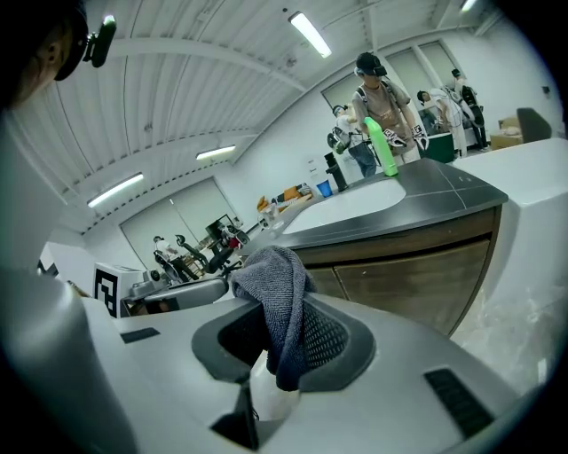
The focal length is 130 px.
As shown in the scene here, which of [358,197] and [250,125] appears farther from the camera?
[250,125]

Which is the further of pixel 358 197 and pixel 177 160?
pixel 177 160

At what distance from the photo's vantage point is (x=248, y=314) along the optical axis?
2.83 inches

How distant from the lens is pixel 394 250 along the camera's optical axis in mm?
222

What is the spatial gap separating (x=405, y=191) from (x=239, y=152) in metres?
5.31

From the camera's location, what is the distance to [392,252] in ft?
0.74

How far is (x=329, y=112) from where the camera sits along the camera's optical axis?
2.63m

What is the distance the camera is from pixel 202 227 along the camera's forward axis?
3.99m

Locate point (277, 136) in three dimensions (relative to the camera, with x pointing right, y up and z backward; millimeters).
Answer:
(-235, 2732, -3628)

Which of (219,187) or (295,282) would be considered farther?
(219,187)

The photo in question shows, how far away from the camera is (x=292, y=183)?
420.1 cm

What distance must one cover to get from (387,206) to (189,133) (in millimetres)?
3424

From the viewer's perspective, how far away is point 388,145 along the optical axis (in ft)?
1.20

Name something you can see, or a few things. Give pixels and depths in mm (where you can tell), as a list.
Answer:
- brown cabinet doors (418, 267)
- dark blue-grey cloth (276, 297): 84 mm

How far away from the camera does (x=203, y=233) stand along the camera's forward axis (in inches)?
156.66

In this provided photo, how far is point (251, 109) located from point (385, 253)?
3.80 metres

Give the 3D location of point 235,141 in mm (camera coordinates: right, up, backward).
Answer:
(-1558, 2702, -3682)

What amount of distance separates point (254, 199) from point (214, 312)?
553.4cm
